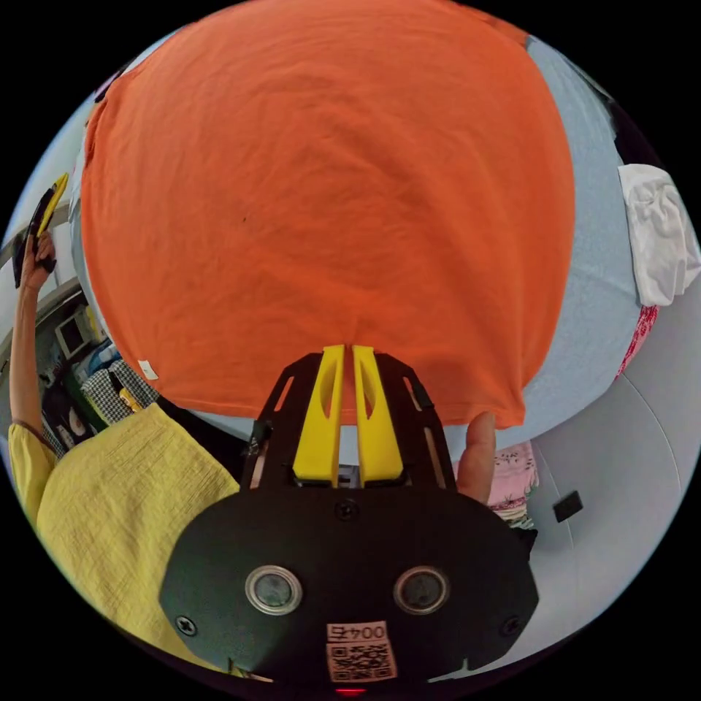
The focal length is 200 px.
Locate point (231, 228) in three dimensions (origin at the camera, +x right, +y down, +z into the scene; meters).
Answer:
(-0.148, -0.155, 0.196)

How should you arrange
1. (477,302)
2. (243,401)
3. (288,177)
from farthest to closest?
(243,401)
(477,302)
(288,177)

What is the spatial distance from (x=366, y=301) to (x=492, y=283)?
154mm

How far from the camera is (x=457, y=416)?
12.47 inches

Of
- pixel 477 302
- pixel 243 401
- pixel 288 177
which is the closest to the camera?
pixel 288 177

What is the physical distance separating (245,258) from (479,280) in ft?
0.917

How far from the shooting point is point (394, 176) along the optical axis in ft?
0.511

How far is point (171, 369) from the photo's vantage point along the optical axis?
0.331m

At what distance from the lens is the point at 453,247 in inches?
7.36

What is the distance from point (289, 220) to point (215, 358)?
251mm

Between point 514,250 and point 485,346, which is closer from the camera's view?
point 514,250

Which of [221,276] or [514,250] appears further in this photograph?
[221,276]

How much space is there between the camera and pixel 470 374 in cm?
26.7

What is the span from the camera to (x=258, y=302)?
24.5 centimetres

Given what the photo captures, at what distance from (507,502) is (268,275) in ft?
5.294

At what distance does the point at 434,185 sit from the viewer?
15.4cm

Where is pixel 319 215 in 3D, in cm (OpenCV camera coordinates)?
(-3.5, -14.9, 18.6)

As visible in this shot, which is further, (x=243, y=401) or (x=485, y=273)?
(x=243, y=401)

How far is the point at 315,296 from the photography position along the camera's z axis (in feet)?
0.768

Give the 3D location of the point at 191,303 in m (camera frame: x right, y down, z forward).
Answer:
(-0.249, -0.081, 0.253)

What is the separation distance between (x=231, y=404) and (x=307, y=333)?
0.804ft

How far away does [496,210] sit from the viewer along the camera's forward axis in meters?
0.155

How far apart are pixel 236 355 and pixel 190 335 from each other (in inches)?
4.00
